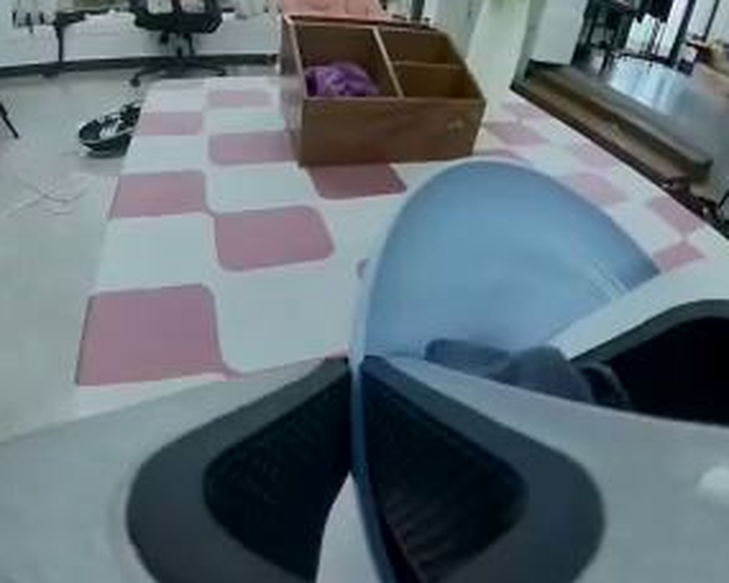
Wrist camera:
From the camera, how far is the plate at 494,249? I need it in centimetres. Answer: Looks like 18 centimetres.
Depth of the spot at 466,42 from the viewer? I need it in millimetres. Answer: Looks like 2687 millimetres.
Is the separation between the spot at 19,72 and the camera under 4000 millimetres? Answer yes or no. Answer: Yes
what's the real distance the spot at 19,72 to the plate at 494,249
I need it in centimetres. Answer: approx 355 centimetres
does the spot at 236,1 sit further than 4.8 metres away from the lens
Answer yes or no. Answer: No
